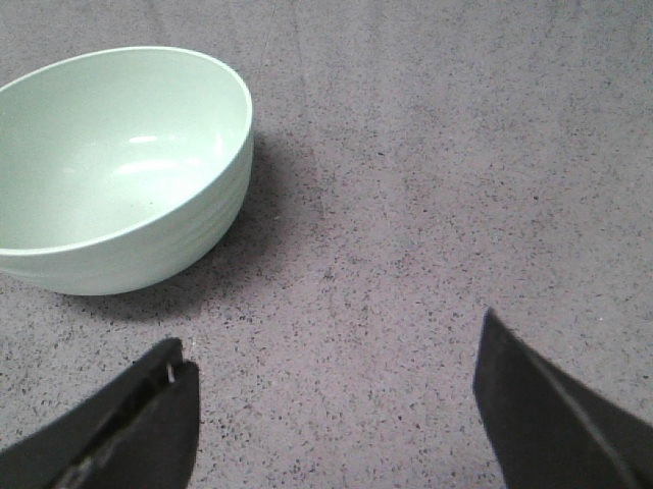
Forward distance along the tool axis, fingertips to the bowl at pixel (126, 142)?
Approximately 30.2 cm

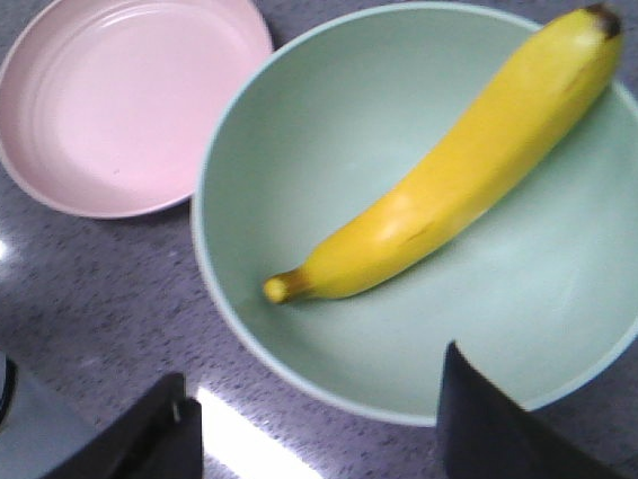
Forward distance along the tool axis, fingertips to the green bowl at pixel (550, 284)?
Approximately 15.9 cm

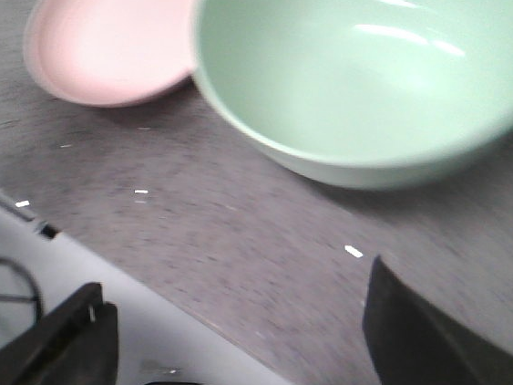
Forward distance along the tool axis, fingertips to the bowl at pixel (374, 85)?
Approximately 23.0 cm

